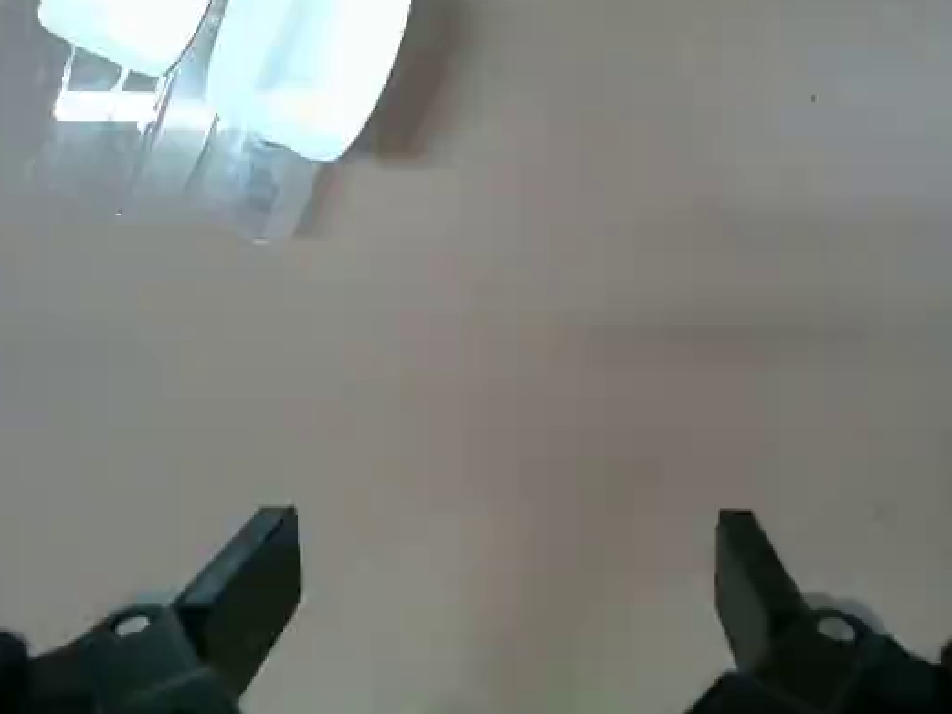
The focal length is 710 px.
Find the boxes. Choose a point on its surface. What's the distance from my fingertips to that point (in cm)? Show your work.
Where the fingertips would meet: pixel (512, 521), depth: about 15.6 cm
Boxes: pixel (311, 26), depth: about 47.9 cm
Forward = object depth - fingertip depth = 47.9 - 15.6 = 32.3 cm
Right of the fingertips: about -15.3 cm
Down from the fingertips: about -23.1 cm
Distance = sqrt(forward^2 + right^2 + down^2) = sqrt(32.3^2 + (-15.3)^2 + (-23.1)^2) = 42.6 cm
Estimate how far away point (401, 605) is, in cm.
67.6
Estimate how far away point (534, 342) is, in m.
0.632
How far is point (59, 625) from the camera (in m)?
0.670
